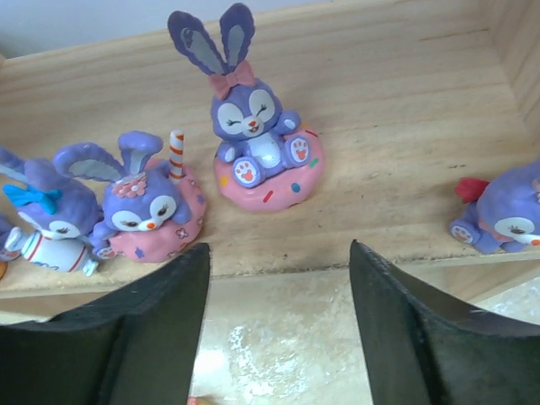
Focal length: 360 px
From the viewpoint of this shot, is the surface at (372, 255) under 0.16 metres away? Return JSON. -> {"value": true}
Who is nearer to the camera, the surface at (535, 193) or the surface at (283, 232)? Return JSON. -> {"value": "surface at (535, 193)"}
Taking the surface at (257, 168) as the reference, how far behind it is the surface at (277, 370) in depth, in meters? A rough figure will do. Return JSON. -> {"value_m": 0.19}
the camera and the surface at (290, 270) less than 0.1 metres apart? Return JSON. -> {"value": false}
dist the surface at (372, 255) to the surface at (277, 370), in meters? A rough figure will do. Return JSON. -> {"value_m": 0.28}
